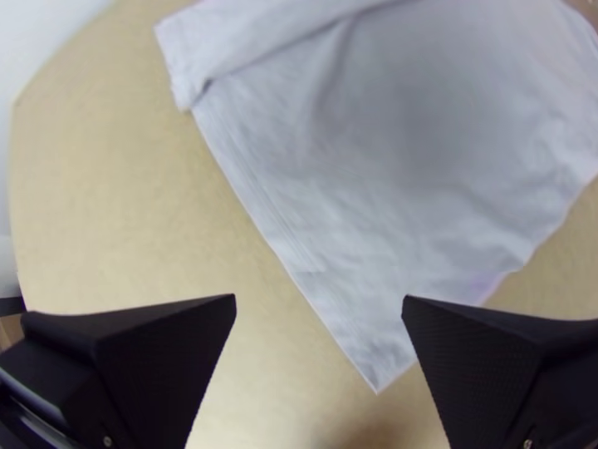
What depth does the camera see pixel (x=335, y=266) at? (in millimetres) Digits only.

199

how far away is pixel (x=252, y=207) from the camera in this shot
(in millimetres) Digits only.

207

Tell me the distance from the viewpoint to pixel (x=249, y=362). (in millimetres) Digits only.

196

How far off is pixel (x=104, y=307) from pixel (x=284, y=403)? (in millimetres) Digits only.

179

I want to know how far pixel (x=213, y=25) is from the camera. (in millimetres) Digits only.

234

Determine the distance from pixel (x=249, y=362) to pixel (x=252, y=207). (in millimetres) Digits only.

116

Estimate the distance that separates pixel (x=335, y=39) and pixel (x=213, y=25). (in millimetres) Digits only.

129

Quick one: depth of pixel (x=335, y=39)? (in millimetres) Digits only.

219

